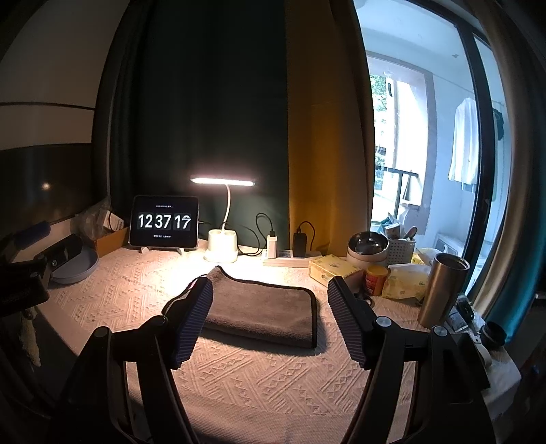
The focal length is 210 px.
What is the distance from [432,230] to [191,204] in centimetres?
253.0

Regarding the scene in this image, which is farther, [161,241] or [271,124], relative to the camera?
[161,241]

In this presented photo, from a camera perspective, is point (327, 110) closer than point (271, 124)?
Yes

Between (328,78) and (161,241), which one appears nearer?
(328,78)

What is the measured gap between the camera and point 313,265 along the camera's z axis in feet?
1.77

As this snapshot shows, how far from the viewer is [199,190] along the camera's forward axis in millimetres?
695

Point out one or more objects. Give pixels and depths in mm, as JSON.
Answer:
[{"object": "steel tumbler", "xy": [440, 290], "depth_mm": 295}, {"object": "power strip", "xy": [290, 258], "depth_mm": 627}]

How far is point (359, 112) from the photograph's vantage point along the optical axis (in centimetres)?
51.2

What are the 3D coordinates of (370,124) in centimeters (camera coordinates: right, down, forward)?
(28.6, -28.5, 51.0)

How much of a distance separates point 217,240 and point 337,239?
38.0 centimetres

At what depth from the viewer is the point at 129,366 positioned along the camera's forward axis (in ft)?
0.70

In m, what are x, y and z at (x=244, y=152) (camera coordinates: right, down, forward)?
(-0.082, -0.218, 0.621)

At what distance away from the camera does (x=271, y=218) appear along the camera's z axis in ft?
2.20

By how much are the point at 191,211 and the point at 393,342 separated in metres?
0.70

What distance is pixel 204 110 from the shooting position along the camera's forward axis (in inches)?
23.70

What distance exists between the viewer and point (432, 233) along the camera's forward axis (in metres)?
1.96

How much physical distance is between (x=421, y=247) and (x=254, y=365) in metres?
2.46

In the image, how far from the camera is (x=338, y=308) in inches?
3.86
